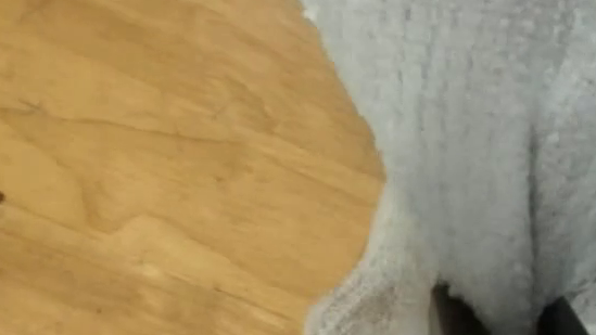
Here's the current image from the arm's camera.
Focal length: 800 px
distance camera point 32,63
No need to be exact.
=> 316 mm
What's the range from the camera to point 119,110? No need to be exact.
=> 314 mm
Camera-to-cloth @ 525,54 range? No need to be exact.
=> 141 mm
